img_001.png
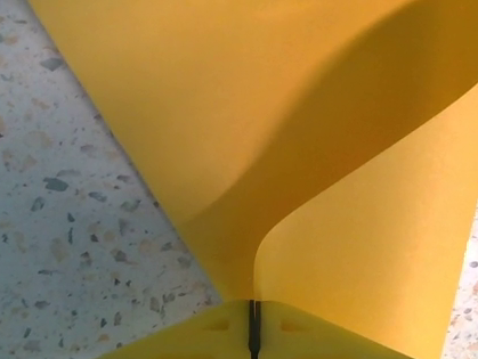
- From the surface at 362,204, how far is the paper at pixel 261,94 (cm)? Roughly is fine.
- 3 cm.
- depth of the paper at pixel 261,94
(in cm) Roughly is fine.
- 10 cm.
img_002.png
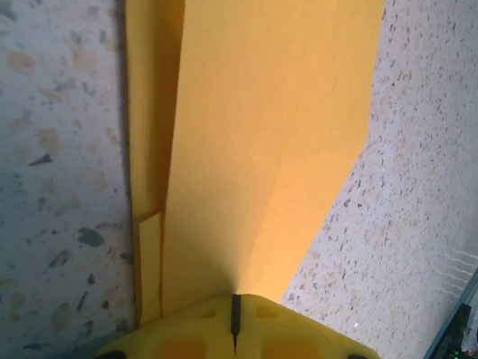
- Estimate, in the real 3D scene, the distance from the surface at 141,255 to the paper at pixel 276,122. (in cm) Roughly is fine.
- 4 cm.
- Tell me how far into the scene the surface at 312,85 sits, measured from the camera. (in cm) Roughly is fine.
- 10 cm.
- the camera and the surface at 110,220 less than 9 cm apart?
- Yes.
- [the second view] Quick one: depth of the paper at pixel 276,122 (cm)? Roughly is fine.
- 9 cm.
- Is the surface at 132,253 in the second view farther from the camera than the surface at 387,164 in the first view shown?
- No.
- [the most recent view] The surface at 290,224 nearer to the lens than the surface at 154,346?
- No.
